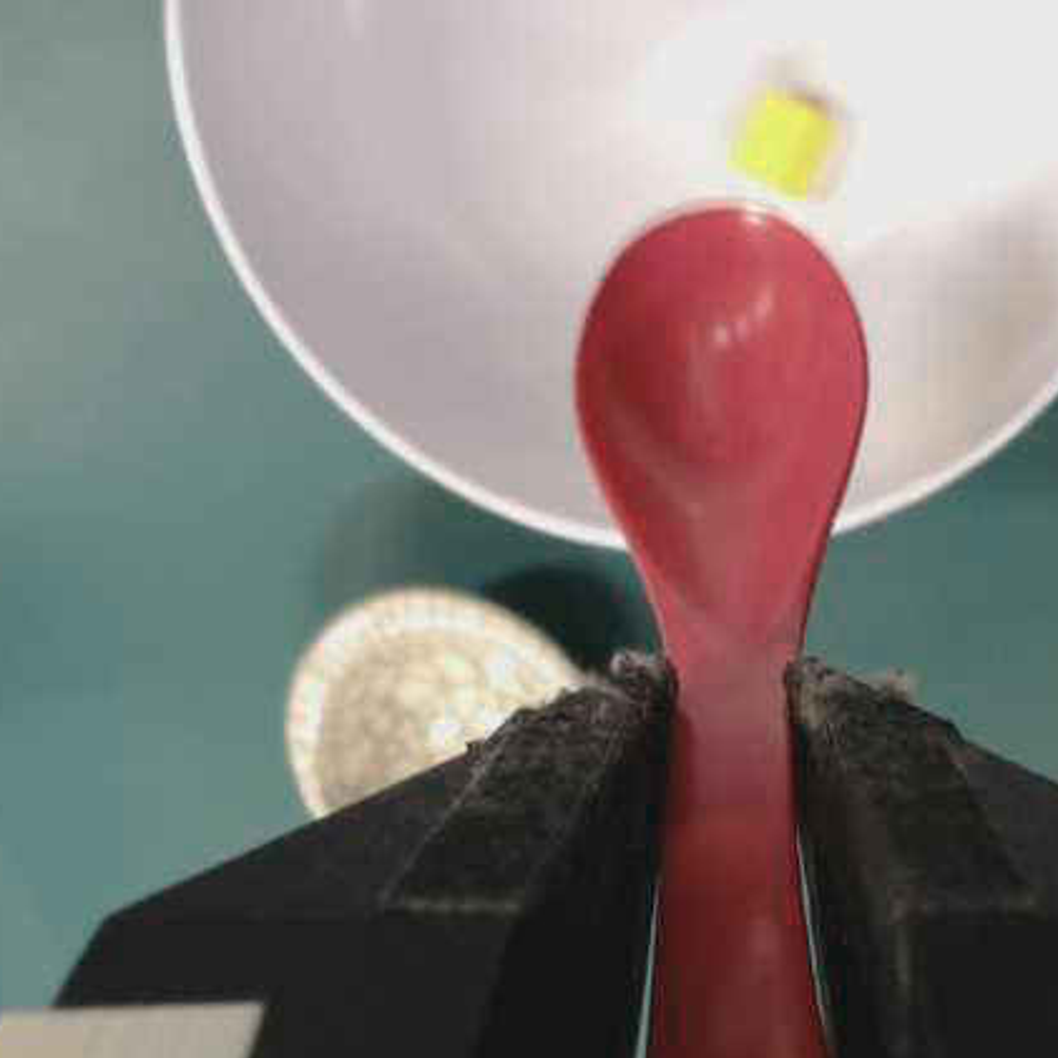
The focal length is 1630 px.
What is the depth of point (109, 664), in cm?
35.8
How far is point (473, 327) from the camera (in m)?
0.278
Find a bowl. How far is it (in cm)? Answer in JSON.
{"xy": [365, 229], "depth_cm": 27.1}
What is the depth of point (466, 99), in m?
0.288
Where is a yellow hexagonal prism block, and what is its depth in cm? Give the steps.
Pixel: (787, 139)
Edge pixels: (770, 191), (808, 96)
Span in pixels = √((808 - 770)² + (191 - 96)²) = 102 px
Physical span ≈ 1.7 cm
Depth = focal length · physical span / span in pixels = 1630 · 1.7 / 102 = 27.2 cm
